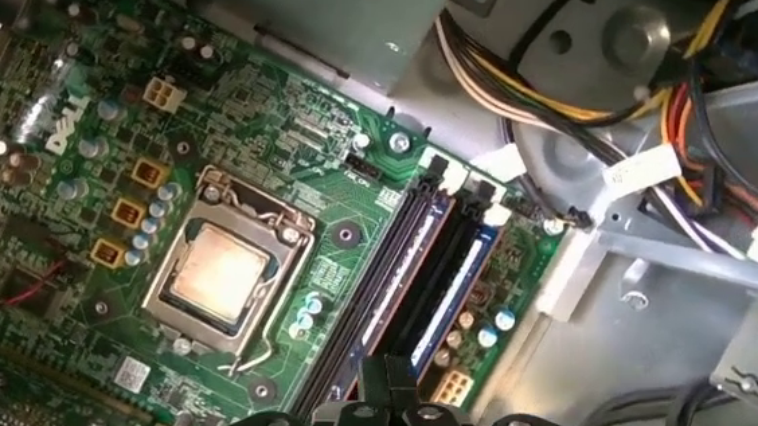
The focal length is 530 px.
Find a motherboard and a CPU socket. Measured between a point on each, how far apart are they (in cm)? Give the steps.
Motherboard: at (199, 231), depth: about 21.3 cm
CPU socket: at (238, 254), depth: about 21.3 cm
Gap across the image: about 1.8 cm
Depth gap = 21.3 - 21.3 = 0.0 cm
Total distance = sqrt(gap across the image^2 + depth gap^2) = sqrt(1.8^2 + 0.0^2) = 1.8 cm
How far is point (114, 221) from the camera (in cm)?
21.6
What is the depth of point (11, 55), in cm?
21.2
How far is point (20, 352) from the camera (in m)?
0.221
